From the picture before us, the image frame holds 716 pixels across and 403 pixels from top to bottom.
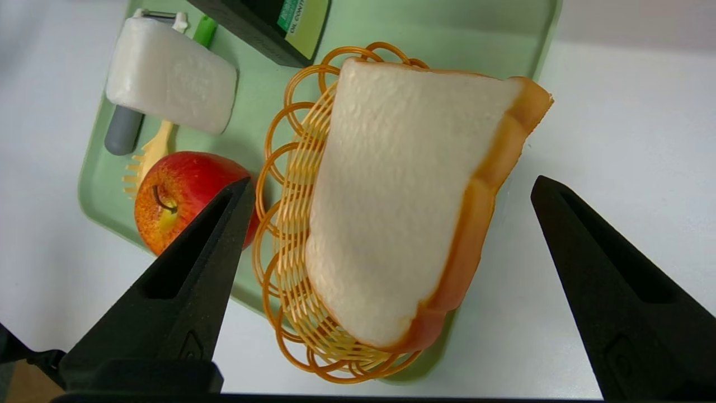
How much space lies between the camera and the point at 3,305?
41.3 centimetres

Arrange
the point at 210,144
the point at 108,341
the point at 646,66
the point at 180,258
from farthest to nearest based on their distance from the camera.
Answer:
1. the point at 210,144
2. the point at 646,66
3. the point at 180,258
4. the point at 108,341

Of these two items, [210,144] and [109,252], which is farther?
[109,252]

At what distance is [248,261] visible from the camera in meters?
0.28

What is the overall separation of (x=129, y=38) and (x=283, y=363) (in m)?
0.24

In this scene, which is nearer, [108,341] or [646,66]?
[108,341]

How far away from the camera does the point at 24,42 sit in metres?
0.45

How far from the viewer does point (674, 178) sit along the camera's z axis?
187 mm

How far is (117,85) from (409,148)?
193mm

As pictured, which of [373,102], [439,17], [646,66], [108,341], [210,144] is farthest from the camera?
[210,144]

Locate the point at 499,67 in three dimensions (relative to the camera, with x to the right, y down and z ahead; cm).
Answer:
(8.6, -8.7, 22.6)

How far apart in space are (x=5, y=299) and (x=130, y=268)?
208 millimetres

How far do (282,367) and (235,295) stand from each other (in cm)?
6.5

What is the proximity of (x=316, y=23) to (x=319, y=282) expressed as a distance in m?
0.18

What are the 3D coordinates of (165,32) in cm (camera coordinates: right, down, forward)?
(-12.6, -11.2, 23.3)

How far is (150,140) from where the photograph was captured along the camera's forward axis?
0.33 m

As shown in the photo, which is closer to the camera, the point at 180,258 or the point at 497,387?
the point at 180,258

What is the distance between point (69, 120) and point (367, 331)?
41.6 centimetres

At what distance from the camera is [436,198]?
0.488 feet

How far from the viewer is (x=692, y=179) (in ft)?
0.60

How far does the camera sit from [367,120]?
17.7 cm

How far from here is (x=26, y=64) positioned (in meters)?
0.44

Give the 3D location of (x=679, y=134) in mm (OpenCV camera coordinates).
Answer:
(167, -38, 189)
